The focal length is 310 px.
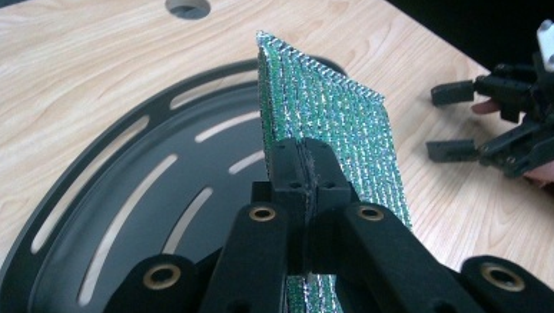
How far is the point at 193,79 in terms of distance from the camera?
0.25 meters

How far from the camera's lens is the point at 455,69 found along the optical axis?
403mm

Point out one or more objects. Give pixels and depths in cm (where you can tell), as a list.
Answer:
- sheet [324, 117]
- tray [95, 219]: 21.1 cm

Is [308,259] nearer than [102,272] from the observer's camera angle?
Yes

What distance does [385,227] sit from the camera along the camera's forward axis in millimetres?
69

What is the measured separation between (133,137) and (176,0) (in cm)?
20.5

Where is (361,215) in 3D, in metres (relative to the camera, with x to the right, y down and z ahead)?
(0.020, 0.014, 0.074)

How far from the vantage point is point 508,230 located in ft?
0.95

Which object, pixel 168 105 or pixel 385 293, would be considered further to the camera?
pixel 168 105

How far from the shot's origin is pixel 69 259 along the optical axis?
195 mm

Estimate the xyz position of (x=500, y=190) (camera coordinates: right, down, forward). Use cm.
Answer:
(22.2, 3.4, 31.3)

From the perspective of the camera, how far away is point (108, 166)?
22.8 cm

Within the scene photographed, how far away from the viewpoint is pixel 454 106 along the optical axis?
1.193 feet

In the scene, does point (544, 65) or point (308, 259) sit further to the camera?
point (544, 65)

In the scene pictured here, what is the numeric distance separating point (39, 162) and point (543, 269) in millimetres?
423

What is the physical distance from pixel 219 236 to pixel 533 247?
0.28 metres

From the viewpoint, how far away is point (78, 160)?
0.624ft

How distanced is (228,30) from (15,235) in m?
0.27
